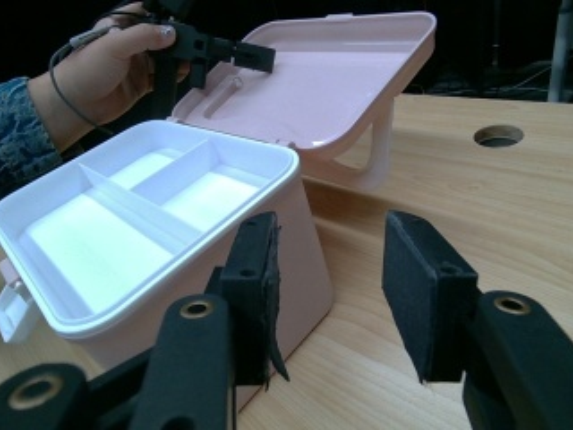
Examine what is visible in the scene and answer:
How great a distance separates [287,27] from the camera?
421 millimetres

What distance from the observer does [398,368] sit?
25.1 centimetres

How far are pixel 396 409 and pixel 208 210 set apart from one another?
0.173 meters

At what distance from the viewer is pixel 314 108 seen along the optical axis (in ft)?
1.142

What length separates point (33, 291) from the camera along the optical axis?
20.0 centimetres

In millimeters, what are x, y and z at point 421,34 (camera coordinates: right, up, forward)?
(112, 149, 316)

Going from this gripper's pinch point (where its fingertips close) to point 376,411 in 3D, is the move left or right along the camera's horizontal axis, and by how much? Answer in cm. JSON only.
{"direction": "right", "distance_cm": 4.2}

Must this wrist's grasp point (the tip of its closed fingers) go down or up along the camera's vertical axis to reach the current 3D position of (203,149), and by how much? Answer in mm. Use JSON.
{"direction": "up", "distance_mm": 59}

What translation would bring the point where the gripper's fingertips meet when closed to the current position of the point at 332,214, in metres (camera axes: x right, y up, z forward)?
(0.034, 0.009, 0.282)

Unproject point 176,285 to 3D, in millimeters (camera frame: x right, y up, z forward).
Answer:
(-53, -34, 190)

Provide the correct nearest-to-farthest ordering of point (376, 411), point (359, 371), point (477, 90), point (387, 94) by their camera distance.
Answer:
point (376, 411)
point (359, 371)
point (387, 94)
point (477, 90)

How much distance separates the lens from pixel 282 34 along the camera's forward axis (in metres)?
0.429

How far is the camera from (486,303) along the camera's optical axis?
67 millimetres

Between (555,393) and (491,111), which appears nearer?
(555,393)

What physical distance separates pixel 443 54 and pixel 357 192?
6.334 feet

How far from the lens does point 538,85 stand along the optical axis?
5.661 feet

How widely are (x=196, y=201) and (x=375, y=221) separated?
0.174 metres

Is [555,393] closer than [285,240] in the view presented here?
Yes

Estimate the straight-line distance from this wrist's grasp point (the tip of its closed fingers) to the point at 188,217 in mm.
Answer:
170

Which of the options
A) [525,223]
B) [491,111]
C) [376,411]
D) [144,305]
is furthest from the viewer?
[491,111]

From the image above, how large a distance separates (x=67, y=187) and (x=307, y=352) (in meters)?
0.243

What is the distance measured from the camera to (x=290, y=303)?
26.3 cm

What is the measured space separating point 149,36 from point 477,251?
33.7 centimetres

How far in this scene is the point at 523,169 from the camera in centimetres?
36.4

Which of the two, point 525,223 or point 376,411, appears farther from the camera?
point 525,223

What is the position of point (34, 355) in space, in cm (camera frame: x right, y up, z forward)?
(-22.8, -12.8, 35.7)

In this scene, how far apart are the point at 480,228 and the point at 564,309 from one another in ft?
0.301
